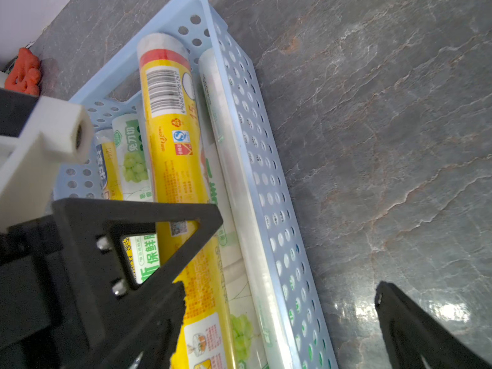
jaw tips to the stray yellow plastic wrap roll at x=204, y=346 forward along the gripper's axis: 0.8 cm
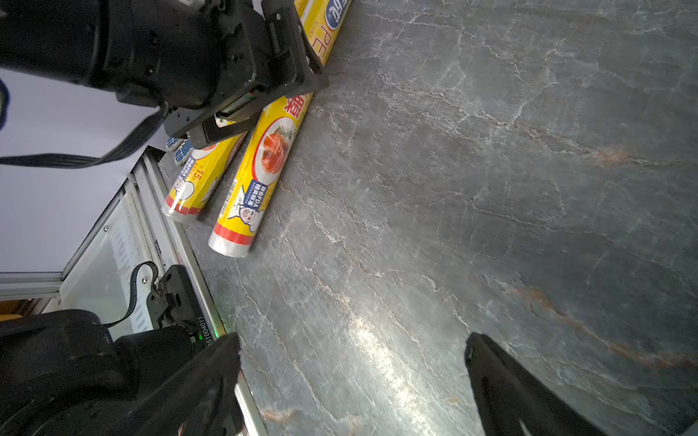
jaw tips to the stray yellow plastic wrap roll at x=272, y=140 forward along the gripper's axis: 19.3 cm
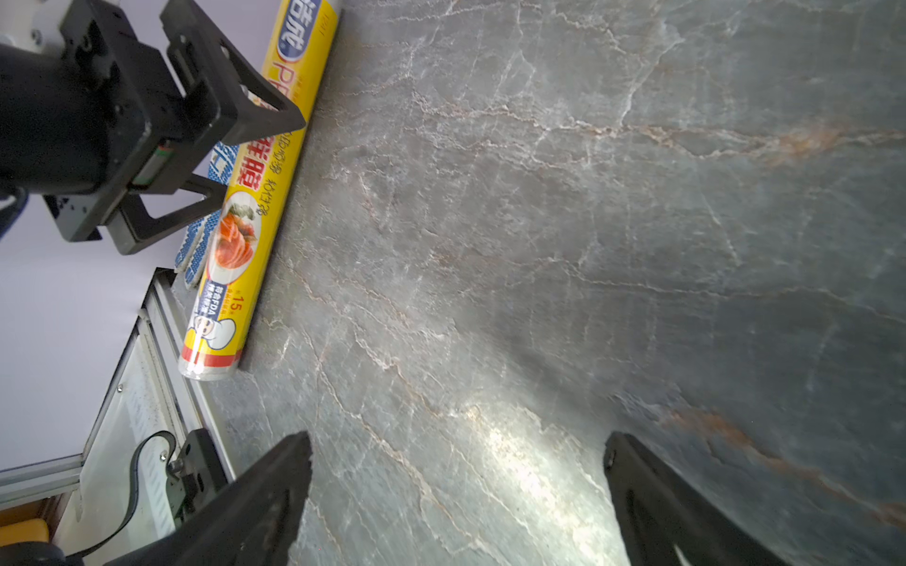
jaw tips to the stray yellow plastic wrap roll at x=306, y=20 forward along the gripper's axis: 23.2 cm
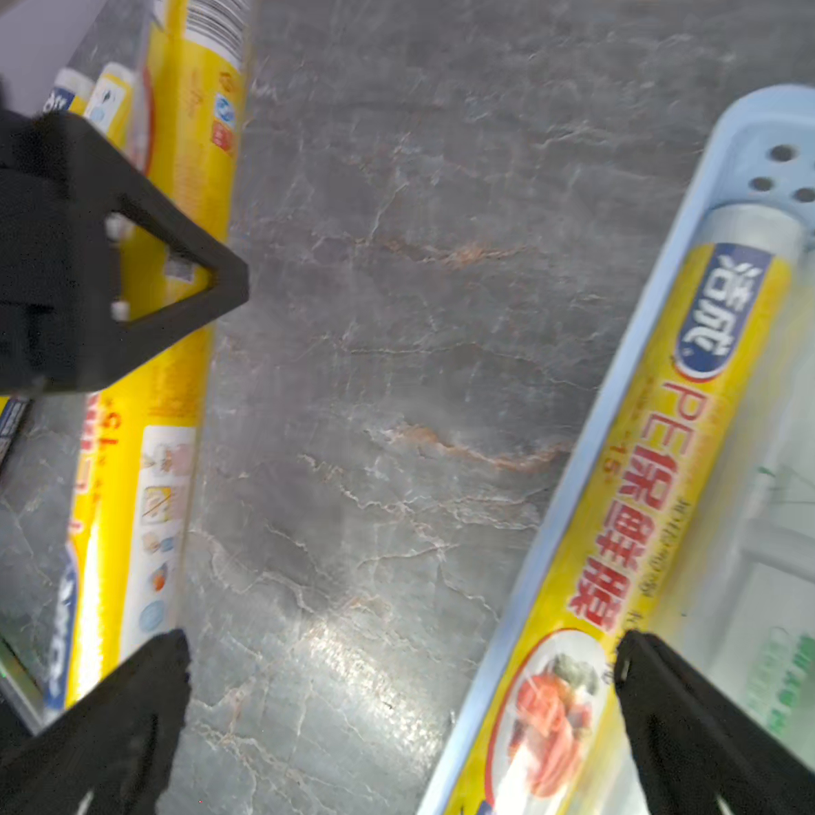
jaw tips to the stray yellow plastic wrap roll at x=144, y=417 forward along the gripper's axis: 7.2 cm
